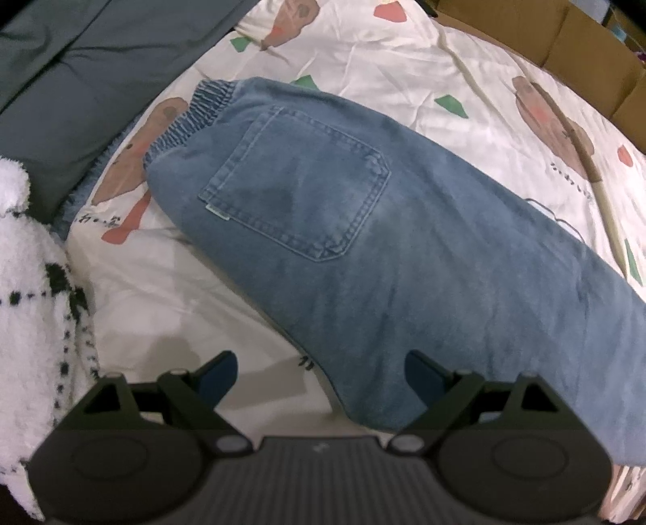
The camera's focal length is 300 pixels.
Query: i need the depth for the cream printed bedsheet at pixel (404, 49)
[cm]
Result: The camera sees the cream printed bedsheet at pixel (404, 49) at a depth of 37.2 cm.
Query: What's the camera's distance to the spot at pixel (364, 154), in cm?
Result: The depth at the spot at pixel (364, 154) is 29.8 cm.
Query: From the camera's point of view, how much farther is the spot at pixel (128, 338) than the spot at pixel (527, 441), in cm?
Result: Behind the spot at pixel (527, 441), at a greater camera distance, sits the spot at pixel (128, 338), by 22.8 cm.
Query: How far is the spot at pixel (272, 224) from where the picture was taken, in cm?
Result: The depth of the spot at pixel (272, 224) is 28.1 cm.
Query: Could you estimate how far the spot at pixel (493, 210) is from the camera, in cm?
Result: The spot at pixel (493, 210) appears at a camera distance of 28.9 cm.
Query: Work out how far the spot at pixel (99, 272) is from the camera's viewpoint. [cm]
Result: Looking through the camera, the spot at pixel (99, 272) is about 29.6 cm away.
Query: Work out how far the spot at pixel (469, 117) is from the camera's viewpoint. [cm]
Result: The camera is separated from the spot at pixel (469, 117) by 33.9 cm.
